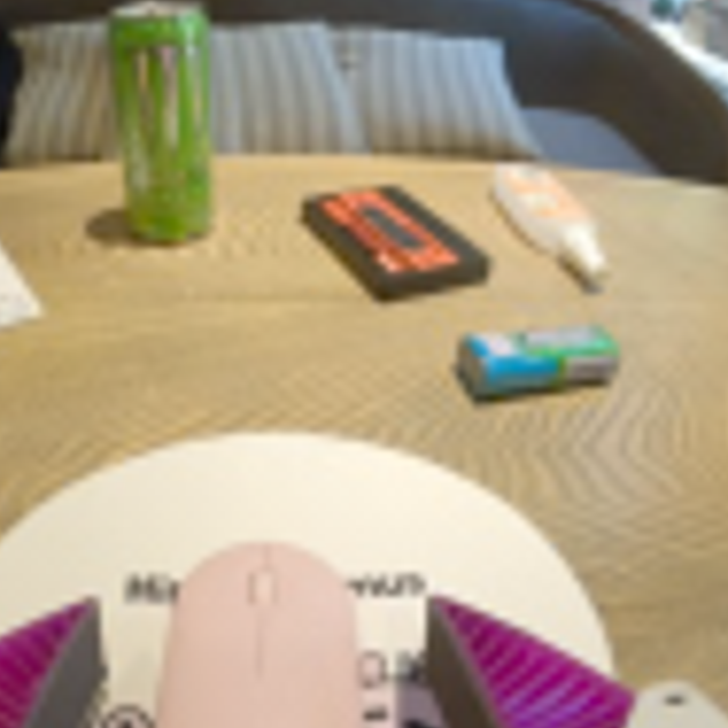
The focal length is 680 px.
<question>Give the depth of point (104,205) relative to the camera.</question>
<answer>about 46.4 cm</answer>
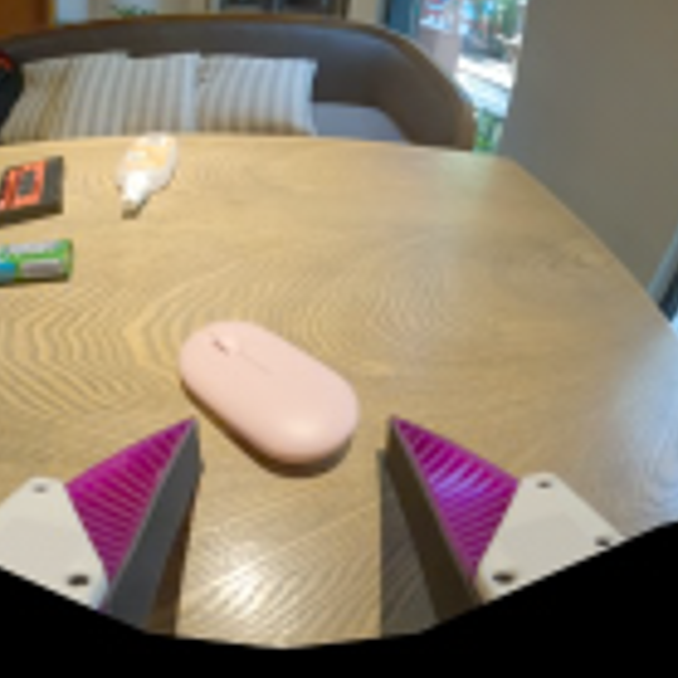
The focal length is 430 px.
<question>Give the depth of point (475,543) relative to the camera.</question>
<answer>about 8.7 cm</answer>
